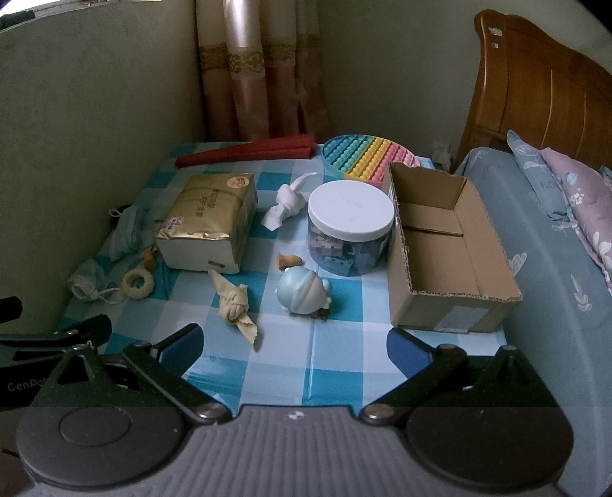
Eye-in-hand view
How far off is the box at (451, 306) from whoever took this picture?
The camera is 0.238 m from the box at (451, 306).

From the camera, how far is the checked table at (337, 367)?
Looks like 0.251 m.

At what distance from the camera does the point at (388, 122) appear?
About 1.076 m from the camera.

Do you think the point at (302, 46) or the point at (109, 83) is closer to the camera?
It's the point at (109, 83).

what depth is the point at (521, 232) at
Depth: 0.596 m.

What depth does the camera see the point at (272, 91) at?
0.608 m.

